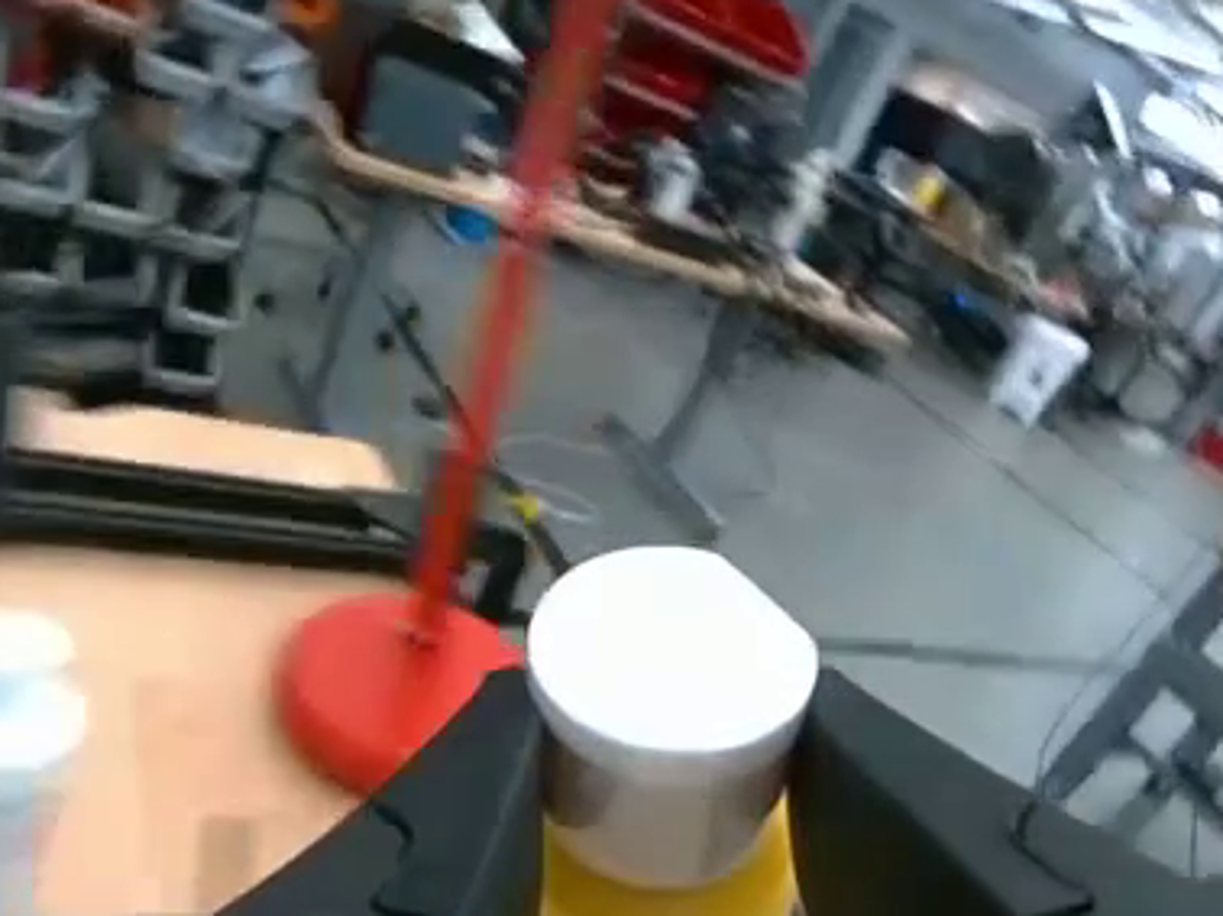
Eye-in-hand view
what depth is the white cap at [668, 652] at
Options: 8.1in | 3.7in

3.7in

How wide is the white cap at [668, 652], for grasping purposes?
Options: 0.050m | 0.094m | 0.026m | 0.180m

0.026m

